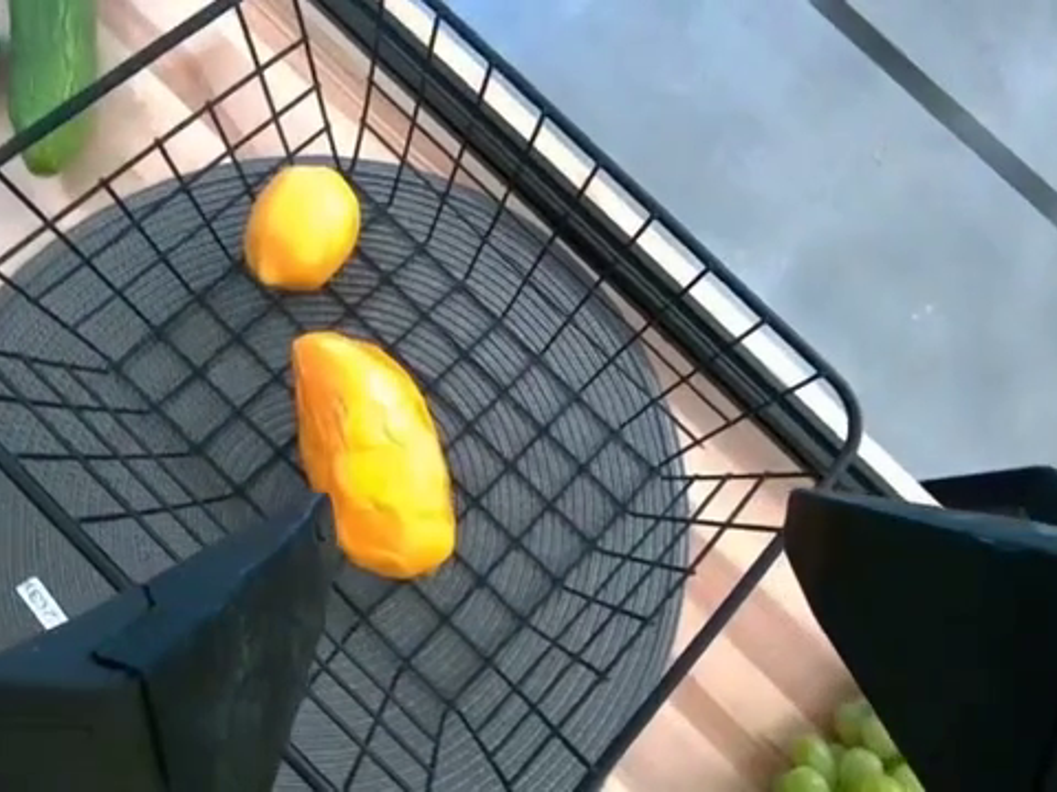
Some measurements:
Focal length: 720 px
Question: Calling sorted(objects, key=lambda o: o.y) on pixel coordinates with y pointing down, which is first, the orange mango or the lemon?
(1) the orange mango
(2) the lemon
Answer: (2)

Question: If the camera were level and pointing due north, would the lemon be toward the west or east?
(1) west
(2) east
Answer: (1)

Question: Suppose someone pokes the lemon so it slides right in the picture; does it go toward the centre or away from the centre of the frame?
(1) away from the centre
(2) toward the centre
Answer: (2)

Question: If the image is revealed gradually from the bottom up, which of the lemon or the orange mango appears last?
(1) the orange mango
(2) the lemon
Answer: (2)

